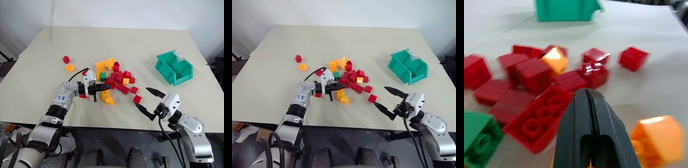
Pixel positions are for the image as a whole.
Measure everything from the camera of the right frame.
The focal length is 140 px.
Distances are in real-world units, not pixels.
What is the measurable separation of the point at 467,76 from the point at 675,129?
206 mm

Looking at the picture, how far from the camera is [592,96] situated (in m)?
0.080

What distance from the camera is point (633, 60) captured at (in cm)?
19.8

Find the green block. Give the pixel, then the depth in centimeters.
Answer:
(478, 140), 9.6 centimeters

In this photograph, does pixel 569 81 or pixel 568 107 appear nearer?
pixel 568 107

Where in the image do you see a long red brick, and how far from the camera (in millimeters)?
(539,122), 114 millimeters

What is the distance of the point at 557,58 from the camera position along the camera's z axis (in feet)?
0.610

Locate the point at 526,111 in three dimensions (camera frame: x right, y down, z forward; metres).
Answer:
(-0.043, 0.023, 0.119)

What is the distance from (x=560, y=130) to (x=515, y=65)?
117 mm

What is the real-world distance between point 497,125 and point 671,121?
0.139 meters

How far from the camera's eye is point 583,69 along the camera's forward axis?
17.1 centimetres

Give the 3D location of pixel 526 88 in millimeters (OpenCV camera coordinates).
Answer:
(-56, 4, 155)

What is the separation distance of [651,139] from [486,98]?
0.508ft

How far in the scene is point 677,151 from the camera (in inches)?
3.44

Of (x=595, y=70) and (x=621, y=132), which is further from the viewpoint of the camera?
(x=595, y=70)

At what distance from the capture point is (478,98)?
14.6 cm

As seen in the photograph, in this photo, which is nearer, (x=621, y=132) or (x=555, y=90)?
(x=621, y=132)

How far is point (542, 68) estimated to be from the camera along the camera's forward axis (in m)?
0.153

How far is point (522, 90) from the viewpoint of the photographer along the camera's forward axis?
16.2 centimetres
